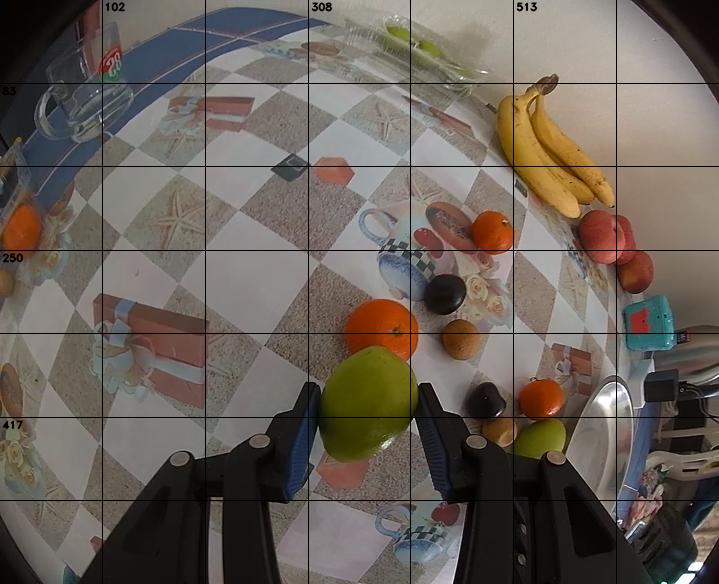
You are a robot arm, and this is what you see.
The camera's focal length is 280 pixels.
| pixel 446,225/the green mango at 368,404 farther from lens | pixel 446,225 |
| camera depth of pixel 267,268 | 155 millimeters |
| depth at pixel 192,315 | 136 millimeters |
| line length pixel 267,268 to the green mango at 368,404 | 103 millimeters |
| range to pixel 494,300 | 201 millimeters |
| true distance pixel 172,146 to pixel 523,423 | 362 millimeters |
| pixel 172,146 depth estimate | 146 millimeters |
